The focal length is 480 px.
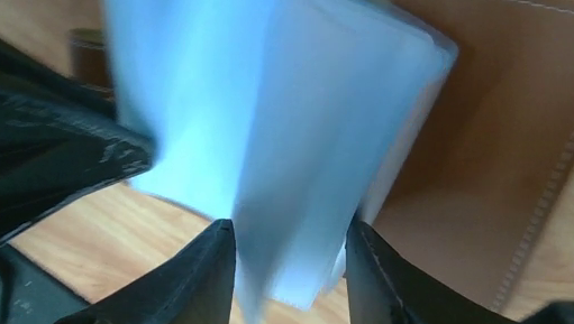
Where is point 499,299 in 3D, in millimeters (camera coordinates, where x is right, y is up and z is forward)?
(71, -46, 158)

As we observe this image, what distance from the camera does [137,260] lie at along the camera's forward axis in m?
0.226

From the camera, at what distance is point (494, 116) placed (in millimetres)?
137

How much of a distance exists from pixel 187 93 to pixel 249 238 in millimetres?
52

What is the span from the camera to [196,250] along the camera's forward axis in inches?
4.49

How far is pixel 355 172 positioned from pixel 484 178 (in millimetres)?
40

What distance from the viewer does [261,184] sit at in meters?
0.154

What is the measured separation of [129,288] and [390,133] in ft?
0.262

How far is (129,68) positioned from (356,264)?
0.100m

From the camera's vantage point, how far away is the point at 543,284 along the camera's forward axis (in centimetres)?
15.0

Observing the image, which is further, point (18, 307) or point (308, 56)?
point (18, 307)

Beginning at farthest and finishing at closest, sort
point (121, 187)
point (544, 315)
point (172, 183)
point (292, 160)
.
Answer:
point (121, 187) → point (172, 183) → point (292, 160) → point (544, 315)

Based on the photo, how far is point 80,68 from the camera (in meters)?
0.188

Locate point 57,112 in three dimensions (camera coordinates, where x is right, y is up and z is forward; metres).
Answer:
(-0.066, 0.014, 0.138)

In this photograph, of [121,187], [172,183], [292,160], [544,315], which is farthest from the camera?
[121,187]

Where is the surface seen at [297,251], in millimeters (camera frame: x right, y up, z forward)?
(3, -29, 155)

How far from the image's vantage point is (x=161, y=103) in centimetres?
16.5

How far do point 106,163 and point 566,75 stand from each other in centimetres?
14.1

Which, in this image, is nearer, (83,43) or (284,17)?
(284,17)

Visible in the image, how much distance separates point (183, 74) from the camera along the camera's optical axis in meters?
0.157

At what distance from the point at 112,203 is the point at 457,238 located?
0.485 ft

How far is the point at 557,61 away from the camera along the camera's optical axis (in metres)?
0.126

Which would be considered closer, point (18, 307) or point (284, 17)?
point (284, 17)
